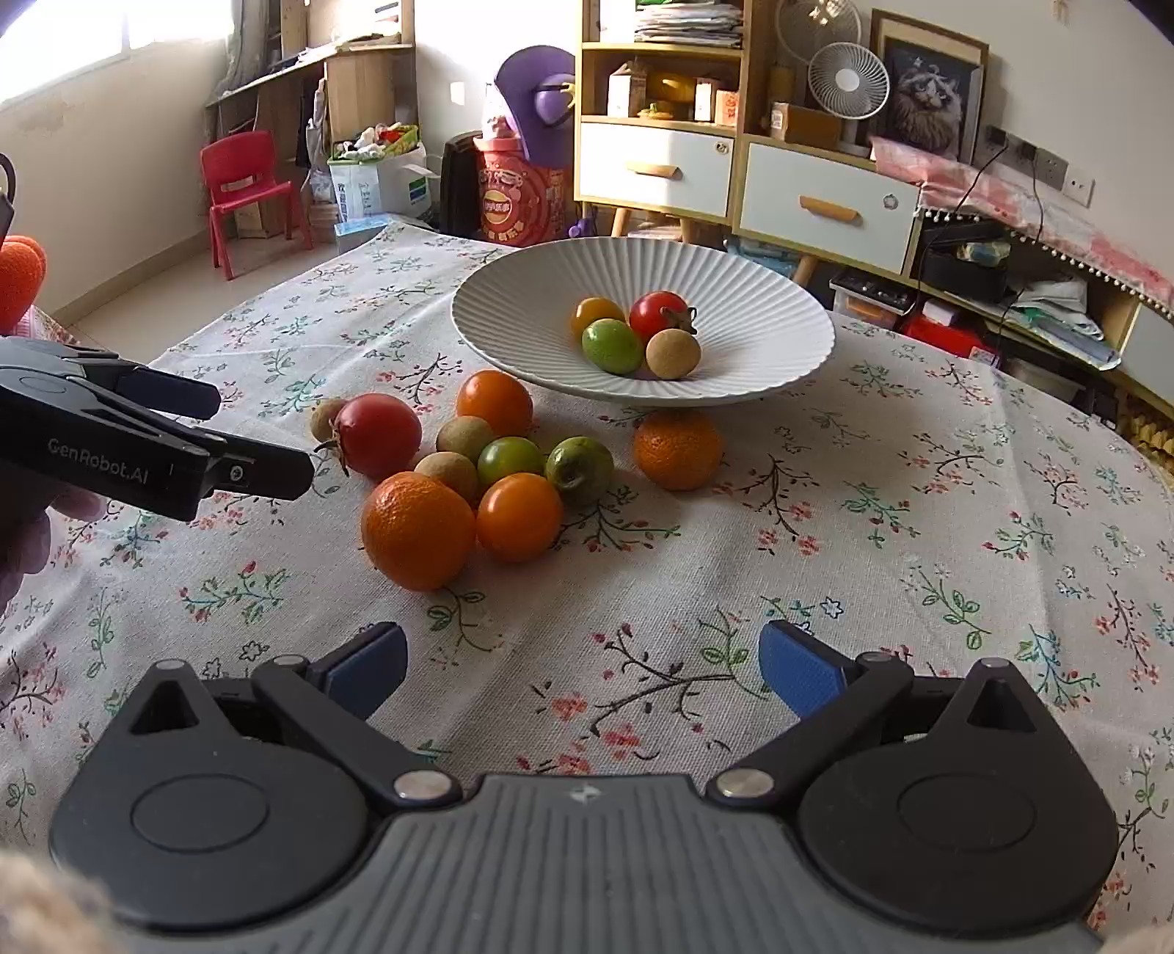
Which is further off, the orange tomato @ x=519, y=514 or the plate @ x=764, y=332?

The plate

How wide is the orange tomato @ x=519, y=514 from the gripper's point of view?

3.0 cm

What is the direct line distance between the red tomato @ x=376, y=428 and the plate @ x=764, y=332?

21.3 cm

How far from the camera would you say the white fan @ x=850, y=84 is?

78.6 cm

